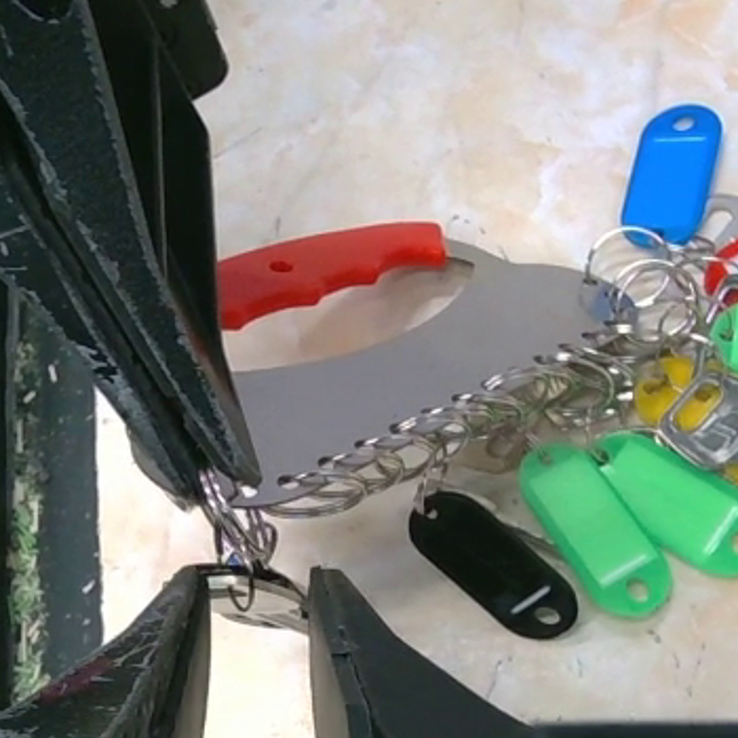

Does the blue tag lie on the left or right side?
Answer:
right
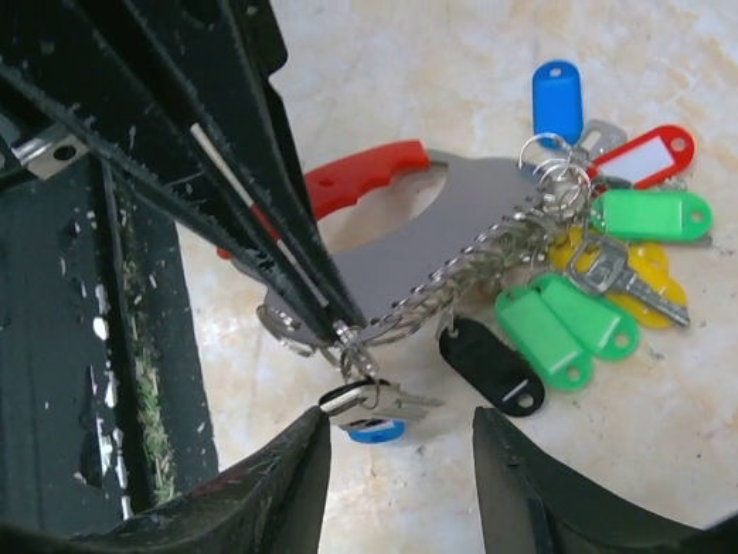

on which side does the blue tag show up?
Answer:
right
